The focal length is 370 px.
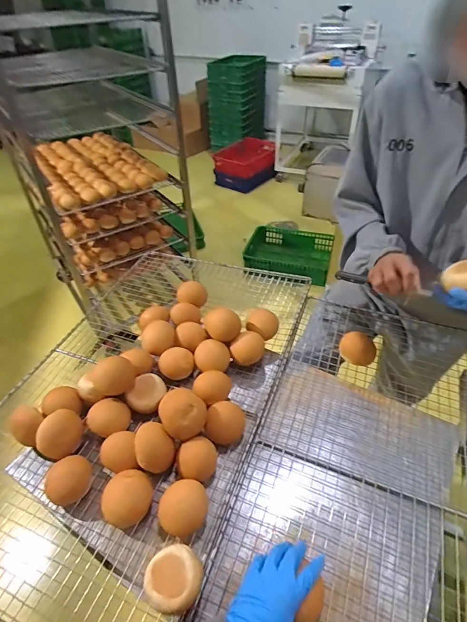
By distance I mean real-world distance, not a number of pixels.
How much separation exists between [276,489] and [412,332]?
554 mm

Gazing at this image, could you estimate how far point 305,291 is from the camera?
3.177 ft

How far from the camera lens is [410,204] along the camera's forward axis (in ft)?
2.587

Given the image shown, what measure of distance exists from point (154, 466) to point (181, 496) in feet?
0.233

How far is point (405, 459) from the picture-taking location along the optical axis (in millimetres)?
661

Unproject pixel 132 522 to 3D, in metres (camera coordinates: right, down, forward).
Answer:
(-0.166, 0.347, 0.600)

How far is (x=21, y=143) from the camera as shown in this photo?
5.064 feet

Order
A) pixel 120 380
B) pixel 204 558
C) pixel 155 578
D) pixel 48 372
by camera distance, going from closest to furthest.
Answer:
1. pixel 155 578
2. pixel 204 558
3. pixel 120 380
4. pixel 48 372

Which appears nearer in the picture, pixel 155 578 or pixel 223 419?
pixel 155 578

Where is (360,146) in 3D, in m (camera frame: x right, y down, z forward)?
(0.280, -0.362, 0.805)

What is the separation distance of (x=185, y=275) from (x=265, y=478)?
4.318 feet

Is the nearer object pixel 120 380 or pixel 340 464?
pixel 340 464

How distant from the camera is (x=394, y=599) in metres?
0.513

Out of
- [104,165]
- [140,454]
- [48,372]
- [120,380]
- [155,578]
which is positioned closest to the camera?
[155,578]

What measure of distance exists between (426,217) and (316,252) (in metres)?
1.741

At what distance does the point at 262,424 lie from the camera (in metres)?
0.713

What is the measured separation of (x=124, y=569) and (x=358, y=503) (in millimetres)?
382

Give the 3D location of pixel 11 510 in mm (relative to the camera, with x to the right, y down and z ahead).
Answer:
(-377, 339, 619)

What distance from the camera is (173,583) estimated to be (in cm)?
47.8

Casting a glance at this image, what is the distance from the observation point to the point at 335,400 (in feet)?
2.471

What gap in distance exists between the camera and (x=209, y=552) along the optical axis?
562mm

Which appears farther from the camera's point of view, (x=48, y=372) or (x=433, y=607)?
(x=48, y=372)

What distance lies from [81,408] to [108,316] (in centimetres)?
92.2
